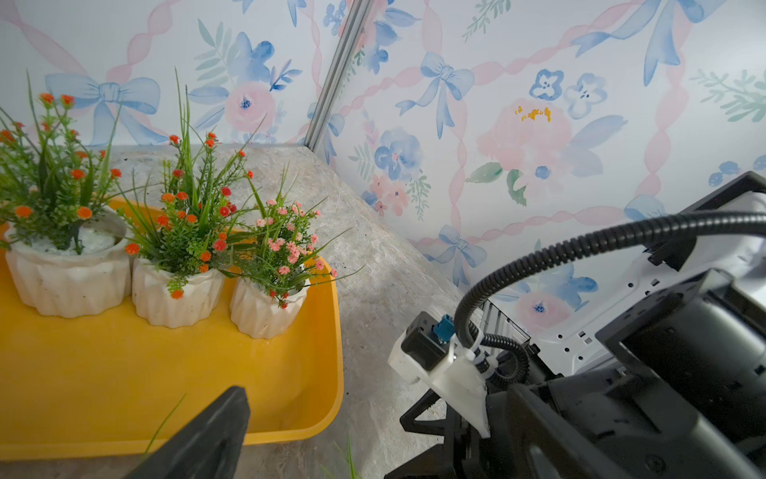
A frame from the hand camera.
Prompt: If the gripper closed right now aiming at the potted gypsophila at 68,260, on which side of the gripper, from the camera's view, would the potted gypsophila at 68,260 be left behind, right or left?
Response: left

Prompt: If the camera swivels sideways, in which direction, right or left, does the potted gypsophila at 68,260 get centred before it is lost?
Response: left

